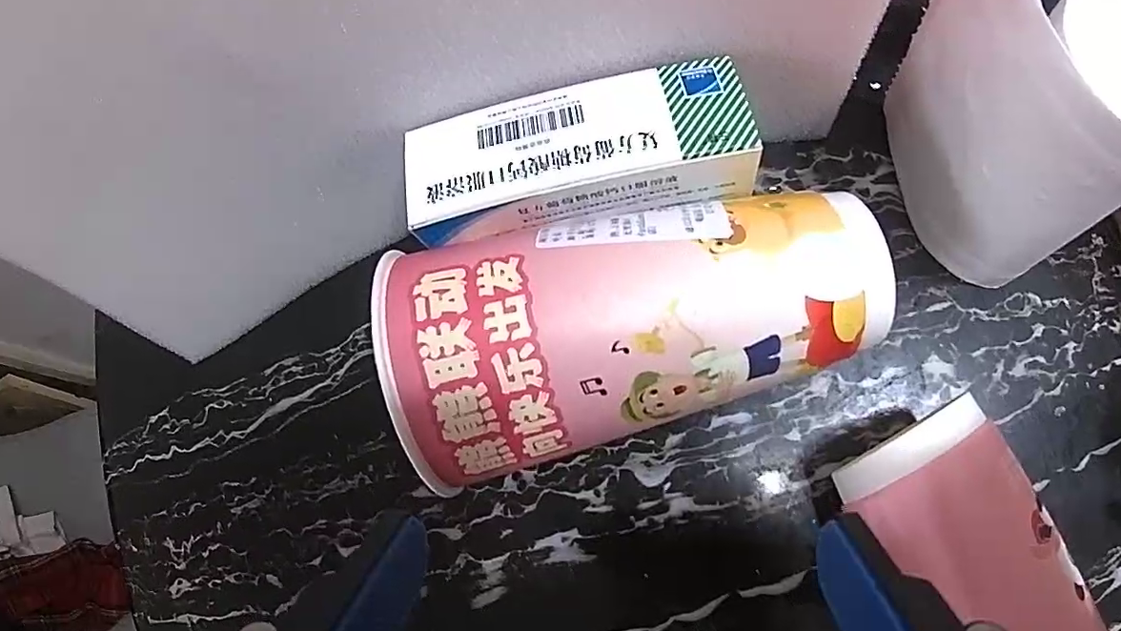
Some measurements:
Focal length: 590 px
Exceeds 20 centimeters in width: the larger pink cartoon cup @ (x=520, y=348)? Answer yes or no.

no

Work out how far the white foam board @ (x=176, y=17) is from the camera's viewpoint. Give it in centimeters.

10.0

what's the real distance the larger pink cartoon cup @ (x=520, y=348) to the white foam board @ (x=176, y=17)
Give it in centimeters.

14.0

